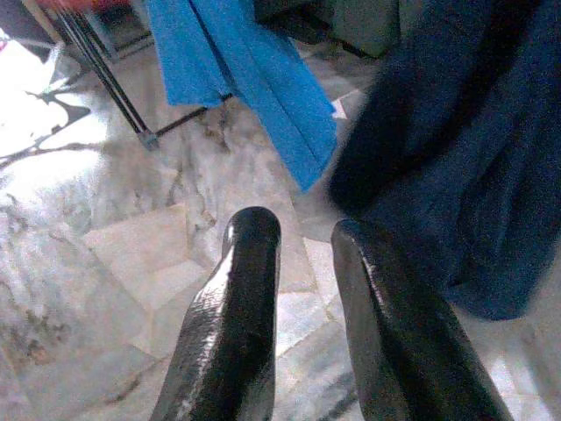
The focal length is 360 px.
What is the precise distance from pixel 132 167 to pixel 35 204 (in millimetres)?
330

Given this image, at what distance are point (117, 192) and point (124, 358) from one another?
0.501 metres

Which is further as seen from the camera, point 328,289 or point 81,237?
point 81,237

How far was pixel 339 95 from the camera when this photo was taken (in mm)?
1097

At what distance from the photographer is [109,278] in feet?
2.926

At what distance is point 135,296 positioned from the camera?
0.846m

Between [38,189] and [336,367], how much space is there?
108.7 cm

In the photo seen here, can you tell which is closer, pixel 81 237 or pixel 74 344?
pixel 74 344

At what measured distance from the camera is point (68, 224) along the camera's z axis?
103.3 cm

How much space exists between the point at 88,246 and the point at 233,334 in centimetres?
105.2

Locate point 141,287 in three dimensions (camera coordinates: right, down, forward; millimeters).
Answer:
(-346, 187, 857)

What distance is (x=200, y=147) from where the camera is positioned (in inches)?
43.31

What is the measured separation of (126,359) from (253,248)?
829 millimetres

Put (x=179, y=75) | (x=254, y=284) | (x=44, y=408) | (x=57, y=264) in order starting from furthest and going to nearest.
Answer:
(x=57, y=264)
(x=44, y=408)
(x=179, y=75)
(x=254, y=284)

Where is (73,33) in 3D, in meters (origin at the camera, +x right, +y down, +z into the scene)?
(-0.554, -0.461, 0.926)

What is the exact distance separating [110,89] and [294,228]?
26.27 inches

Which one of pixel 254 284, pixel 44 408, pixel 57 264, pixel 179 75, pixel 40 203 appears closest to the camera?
pixel 254 284

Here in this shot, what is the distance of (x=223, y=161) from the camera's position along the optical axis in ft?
3.412

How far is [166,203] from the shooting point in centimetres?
99.5

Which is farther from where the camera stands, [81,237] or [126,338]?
[81,237]

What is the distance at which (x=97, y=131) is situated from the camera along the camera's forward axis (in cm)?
127.4

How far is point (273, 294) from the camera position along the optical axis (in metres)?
0.068

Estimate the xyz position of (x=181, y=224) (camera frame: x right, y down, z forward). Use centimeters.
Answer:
(-27.4, 3.7, 94.1)
